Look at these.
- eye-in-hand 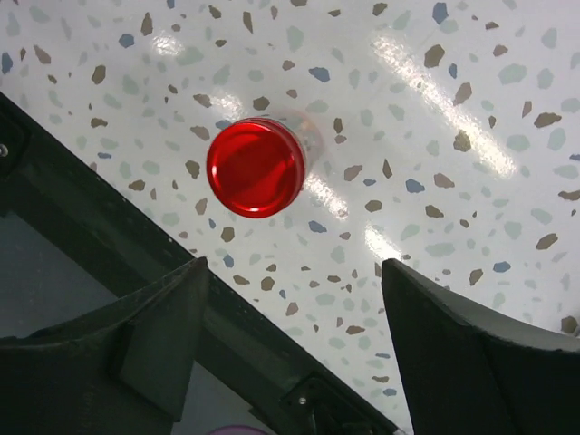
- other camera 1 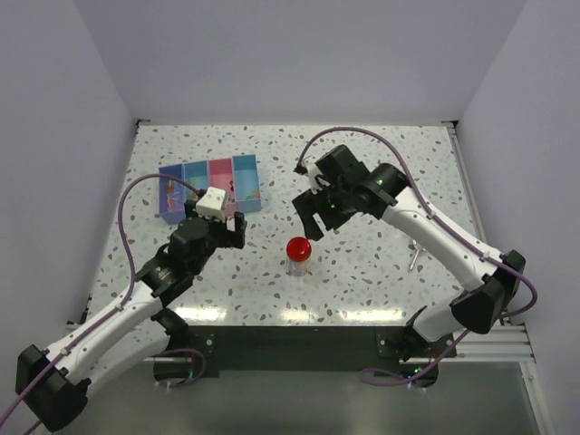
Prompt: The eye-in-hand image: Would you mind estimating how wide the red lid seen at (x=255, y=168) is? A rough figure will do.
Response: 6 cm

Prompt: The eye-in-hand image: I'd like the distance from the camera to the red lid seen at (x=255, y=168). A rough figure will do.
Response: 22 cm

